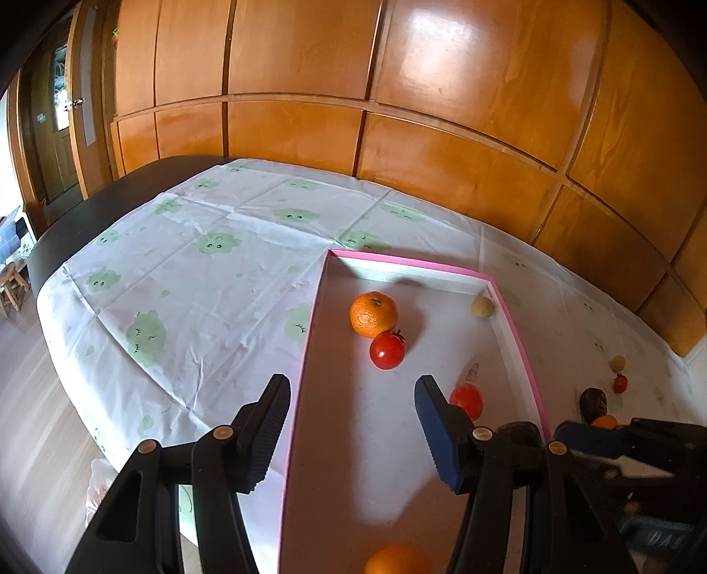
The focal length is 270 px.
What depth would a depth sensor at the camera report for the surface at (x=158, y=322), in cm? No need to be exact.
21

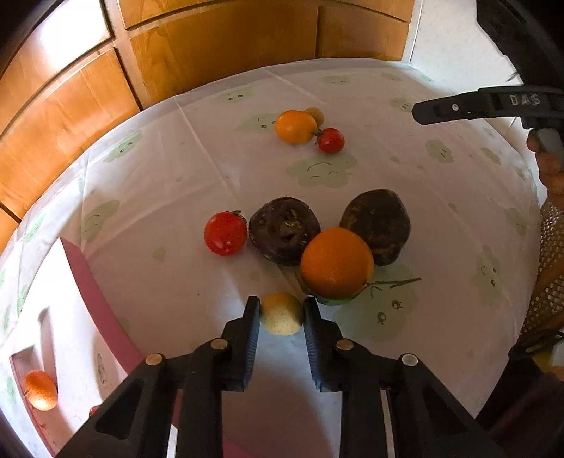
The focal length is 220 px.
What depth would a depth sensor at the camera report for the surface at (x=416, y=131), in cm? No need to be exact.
22

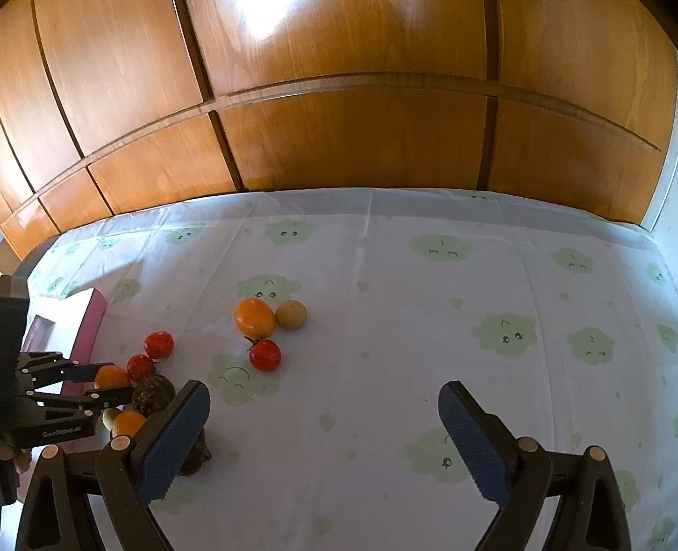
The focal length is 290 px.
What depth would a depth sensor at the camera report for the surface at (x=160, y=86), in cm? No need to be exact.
31

